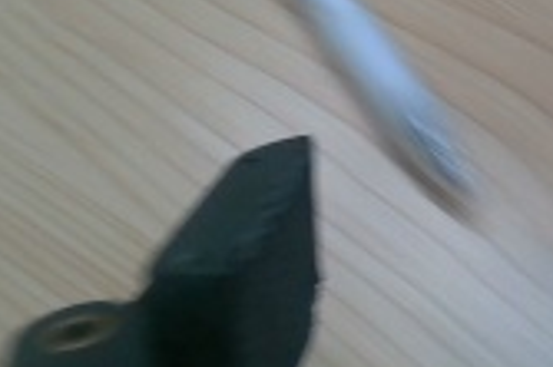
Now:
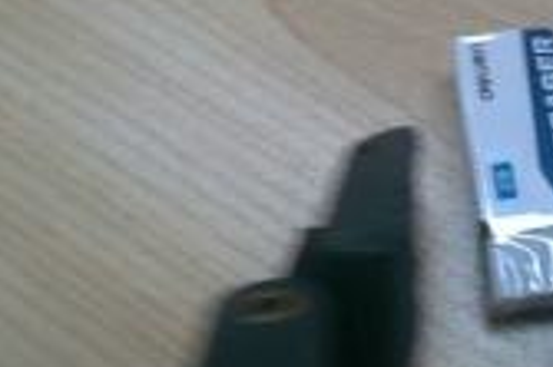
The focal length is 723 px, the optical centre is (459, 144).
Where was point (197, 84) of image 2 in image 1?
out of view
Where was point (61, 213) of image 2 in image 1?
out of view
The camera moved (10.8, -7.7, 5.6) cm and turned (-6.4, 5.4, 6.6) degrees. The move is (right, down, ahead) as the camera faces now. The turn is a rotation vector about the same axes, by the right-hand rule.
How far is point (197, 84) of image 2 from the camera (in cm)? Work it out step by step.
In image 1: out of view, so can't triangulate
Depth by eye ~ 12.7 cm
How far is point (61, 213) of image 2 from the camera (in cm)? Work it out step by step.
In image 1: out of view, so can't triangulate
Depth by eye ~ 11.7 cm
